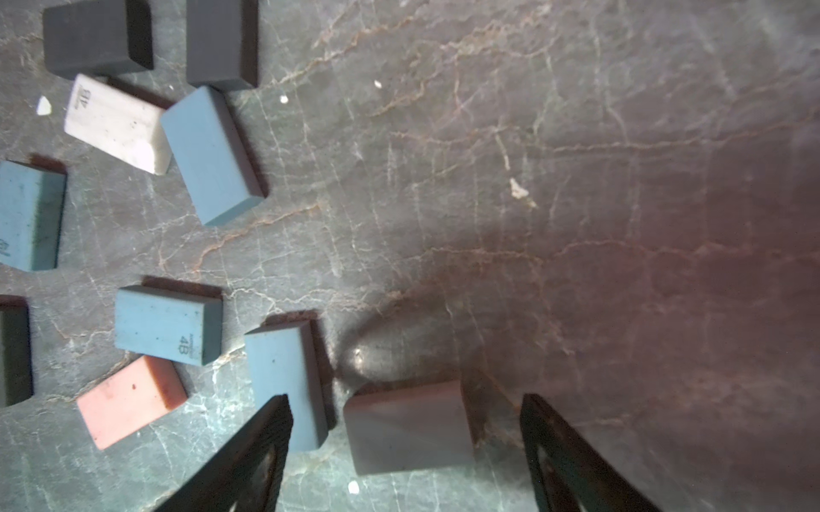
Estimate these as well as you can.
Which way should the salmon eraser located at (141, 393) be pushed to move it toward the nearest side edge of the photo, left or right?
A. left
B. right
A
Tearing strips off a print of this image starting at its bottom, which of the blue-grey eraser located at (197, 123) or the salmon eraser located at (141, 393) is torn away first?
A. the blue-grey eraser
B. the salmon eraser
B
